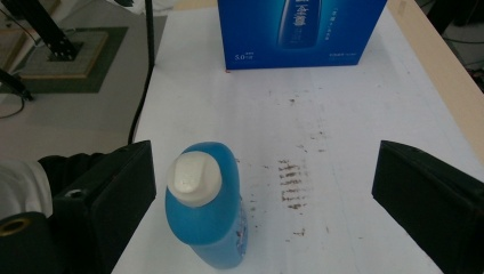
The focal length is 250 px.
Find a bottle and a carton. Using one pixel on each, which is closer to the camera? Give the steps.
Bottle: pixel (211, 227), depth: about 17.0 cm
Carton: pixel (299, 31), depth: about 39.7 cm
Comparison: 17.0 < 39.7
Closer to the camera: bottle
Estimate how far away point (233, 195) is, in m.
0.181
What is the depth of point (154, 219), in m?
0.323
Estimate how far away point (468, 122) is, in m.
0.388
